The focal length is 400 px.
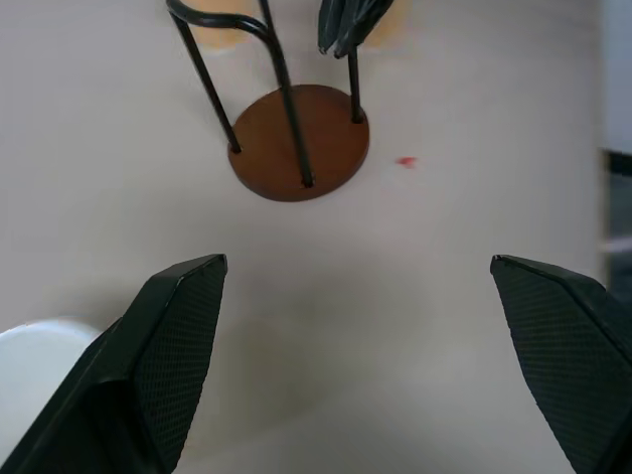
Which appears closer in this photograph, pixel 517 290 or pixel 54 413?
pixel 54 413

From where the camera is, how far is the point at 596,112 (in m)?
0.297

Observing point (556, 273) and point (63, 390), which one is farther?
point (556, 273)

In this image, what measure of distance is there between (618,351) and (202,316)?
0.249 feet

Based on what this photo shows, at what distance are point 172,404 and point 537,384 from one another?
74mm

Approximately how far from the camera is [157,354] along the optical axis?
0.065 metres

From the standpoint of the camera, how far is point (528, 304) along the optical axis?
8.7cm

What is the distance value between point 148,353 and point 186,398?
0.059ft

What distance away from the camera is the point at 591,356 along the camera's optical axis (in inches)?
2.61

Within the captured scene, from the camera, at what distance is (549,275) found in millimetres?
80

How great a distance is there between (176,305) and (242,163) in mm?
224

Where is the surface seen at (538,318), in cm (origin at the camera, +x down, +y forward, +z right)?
(1.7, 8.3, 4.7)

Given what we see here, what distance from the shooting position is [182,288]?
76 mm

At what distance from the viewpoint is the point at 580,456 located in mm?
69

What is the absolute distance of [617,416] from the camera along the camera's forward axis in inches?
2.39

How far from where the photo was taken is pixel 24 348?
162 millimetres

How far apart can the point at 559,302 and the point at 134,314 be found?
78 millimetres

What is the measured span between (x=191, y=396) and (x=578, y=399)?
72mm

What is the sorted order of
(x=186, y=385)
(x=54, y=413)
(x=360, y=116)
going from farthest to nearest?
(x=360, y=116) > (x=186, y=385) > (x=54, y=413)

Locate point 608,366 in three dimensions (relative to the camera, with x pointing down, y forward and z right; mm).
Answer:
(21, 62, 47)

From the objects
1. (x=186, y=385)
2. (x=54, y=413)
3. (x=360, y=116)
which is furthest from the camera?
(x=360, y=116)

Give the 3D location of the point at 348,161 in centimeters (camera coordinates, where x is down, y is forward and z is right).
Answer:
(-5.3, 27.8, 2.3)

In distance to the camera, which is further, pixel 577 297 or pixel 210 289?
pixel 210 289
